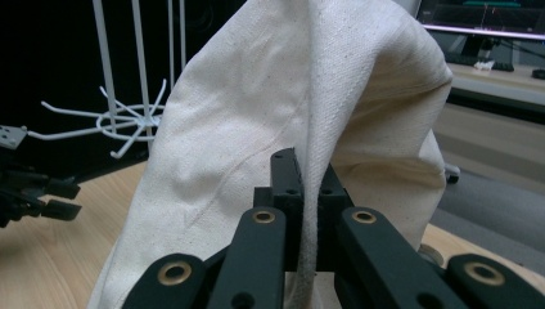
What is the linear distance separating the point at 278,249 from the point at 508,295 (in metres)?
0.042

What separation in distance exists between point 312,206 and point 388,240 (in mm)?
24

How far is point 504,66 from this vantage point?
1.243 metres

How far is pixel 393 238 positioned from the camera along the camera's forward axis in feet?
0.204

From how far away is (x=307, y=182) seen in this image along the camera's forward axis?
0.084m

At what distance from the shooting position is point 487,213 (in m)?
1.570

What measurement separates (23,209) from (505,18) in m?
1.810

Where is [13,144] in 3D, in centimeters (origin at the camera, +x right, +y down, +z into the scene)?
(-30.3, -1.1, 32.5)

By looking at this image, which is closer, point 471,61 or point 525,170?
point 525,170

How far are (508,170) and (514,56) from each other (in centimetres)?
59.7

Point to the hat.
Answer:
(302, 115)

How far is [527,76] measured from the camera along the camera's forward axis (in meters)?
1.137

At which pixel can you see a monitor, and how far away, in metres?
(487, 17), 1.323 metres

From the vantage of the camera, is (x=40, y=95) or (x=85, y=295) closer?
(x=85, y=295)

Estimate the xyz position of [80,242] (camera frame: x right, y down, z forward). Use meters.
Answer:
(-0.284, 0.131, 0.411)

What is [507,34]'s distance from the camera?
4.254 feet

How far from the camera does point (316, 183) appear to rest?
0.083 m

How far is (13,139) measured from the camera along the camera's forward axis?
0.325 m

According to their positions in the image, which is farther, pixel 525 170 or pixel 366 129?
pixel 525 170
